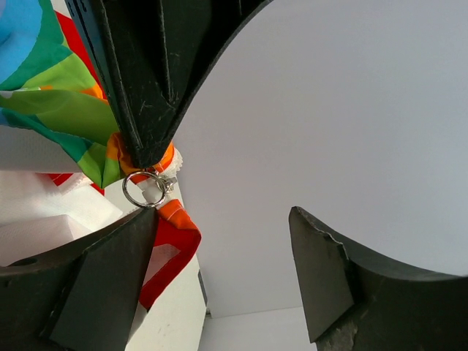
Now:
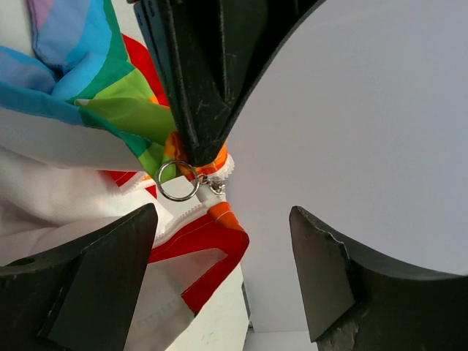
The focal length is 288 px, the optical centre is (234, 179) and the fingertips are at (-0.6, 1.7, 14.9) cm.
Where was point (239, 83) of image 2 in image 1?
[183, 84]
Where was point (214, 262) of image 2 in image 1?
[167, 259]
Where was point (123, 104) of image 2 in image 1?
[56, 98]
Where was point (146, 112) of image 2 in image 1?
[83, 108]
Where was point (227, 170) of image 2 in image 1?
[174, 166]
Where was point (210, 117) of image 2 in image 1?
[154, 118]
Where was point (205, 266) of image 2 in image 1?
[158, 263]
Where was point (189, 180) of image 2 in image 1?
[134, 183]
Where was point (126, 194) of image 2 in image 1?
[66, 193]
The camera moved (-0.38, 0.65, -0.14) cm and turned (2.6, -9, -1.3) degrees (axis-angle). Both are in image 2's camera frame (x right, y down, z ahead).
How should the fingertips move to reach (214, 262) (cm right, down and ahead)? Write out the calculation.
Same point in image 1: (167, 259)
Lens distortion: small
Without the rotation = (167, 259) rotated by (-2.6, 9, 1.3) degrees = (211, 270)
Disparity in y = 270 − 262 = 8 px, too small to triangulate
Depth by eye ≈ 14.7 cm
Right of the camera = (x − centre x) × depth / focal length = (214 − 234) × 14.7 / 288 = -1.0 cm
Down from the camera = (y − centre y) × depth / focal length = (262 − 179) × 14.7 / 288 = 4.2 cm
From the fingertips = (right, down, depth) − fingertips = (-1.0, 4.2, 14.7) − (-0.6, 1.7, 14.9) = (-0.4, 2.5, -0.2) cm
Between the fingers? maybe
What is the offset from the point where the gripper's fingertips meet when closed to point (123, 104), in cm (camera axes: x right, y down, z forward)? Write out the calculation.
Same point in image 1: (56, 98)
Lens distortion: small
Without the rotation = (56, 98) rotated by (-2.6, 9, 1.3) degrees = (117, 114)
Disparity in y = 114 − 104 = 10 px
Pixels from centre = 114 − 179 = -65 px
Depth = (focal length × move down − pixels from centre × move ahead) / disparity = (288 × 0.65 − (-65) × (-0.14)) / 10 = (187.2 − 9.1) / 10 = 178.1 / 10 = 17.8 cm
Right of the camera = (x − centre x) × depth / focal length = (123 − 234) × 17.8 / 288 = -6.9 cm
Down from the camera = (y − centre y) × depth / focal length = (104 − 179) × 17.8 / 288 = -4.6 cm
From the fingertips = (right, down, depth) − fingertips = (-6.9, -4.6, 17.8) − (-0.6, 1.7, 14.9) = (-6.3, -6.3, 2.9) cm
Between the fingers? no
